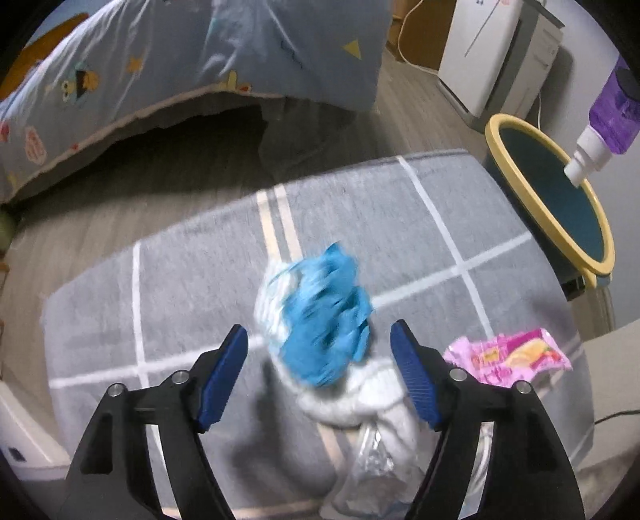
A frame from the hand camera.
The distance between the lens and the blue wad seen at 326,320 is 4.4 inches.
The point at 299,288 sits 4.7 inches from the camera.
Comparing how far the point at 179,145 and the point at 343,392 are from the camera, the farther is the point at 179,145.
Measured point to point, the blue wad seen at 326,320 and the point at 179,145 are 27.3 inches apart.
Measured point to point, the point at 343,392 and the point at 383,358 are 1.7 inches apart.
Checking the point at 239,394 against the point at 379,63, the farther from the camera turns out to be the point at 379,63.
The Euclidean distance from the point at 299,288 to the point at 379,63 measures 15.6 inches.
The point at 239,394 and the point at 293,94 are 15.8 inches apart.
